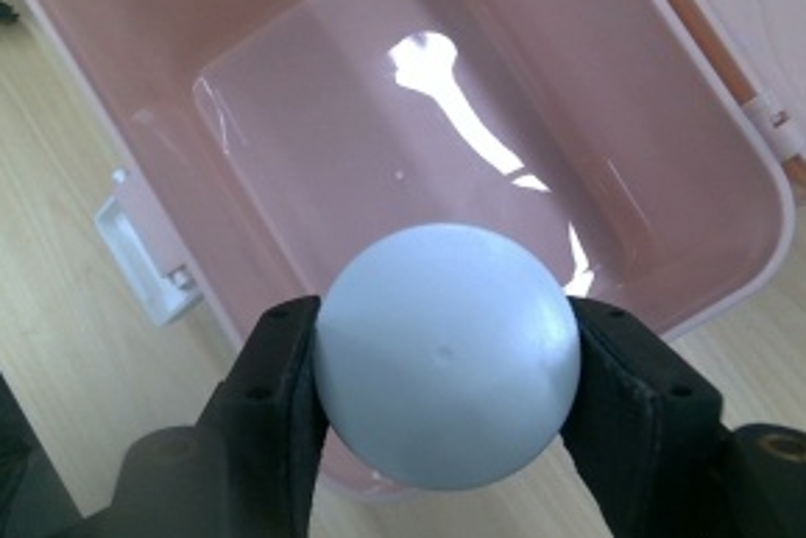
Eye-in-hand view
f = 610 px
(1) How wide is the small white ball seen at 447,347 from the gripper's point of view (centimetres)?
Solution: It measures about 4.0 centimetres.
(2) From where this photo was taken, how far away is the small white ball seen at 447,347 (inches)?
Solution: 3.5 inches from the camera.
